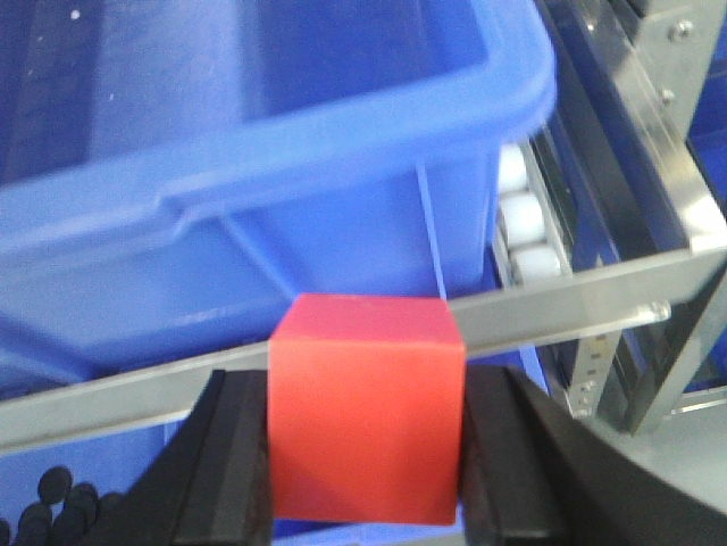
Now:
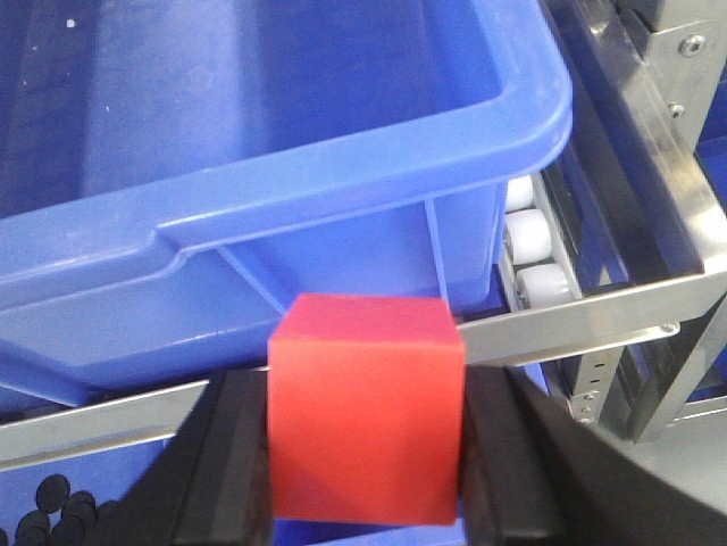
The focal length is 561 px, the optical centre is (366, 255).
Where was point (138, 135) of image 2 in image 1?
[140, 123]
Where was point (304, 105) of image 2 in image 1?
[304, 93]
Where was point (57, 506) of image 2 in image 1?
[59, 497]
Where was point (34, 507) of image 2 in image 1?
[37, 498]
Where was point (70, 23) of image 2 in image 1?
[75, 14]
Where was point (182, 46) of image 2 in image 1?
[184, 36]
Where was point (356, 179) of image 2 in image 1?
[351, 144]
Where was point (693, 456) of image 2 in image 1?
[690, 449]
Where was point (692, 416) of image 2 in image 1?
[689, 409]
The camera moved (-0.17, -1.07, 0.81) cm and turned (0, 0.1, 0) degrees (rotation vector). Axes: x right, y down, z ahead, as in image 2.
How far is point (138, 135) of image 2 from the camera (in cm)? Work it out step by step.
Same point in image 1: (140, 123)
Lens distortion: small
Corrected for the turn = (140, 123) rotated by (0, -0.1, 0) degrees = (139, 123)
Shift in y = 123 − 135 = -12 px
Pixels from centre = 123 − 255 = -132 px
Depth = (focal length × move down − pixels from centre × move ahead) / shift = (561 × (-1.07) − (-132) × 0.81) / (-12) = (-600.27 − (-106.92)) / (-12) = -493.35 / (-12) = 41.1 cm
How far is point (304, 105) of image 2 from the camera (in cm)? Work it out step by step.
Same point in image 1: (304, 93)
Lens distortion: small
Corrected for the turn = (304, 93) rotated by (0, -0.1, 0) degrees = (303, 93)
Shift in y = 93 − 105 = -12 px
Pixels from centre = 93 − 255 = -162 px
Depth = (focal length × move down − pixels from centre × move ahead) / shift = (561 × (-1.07) − (-162) × 0.81) / (-12) = (-600.27 − (-131.22)) / (-12) = -469.05 / (-12) = 39.1 cm
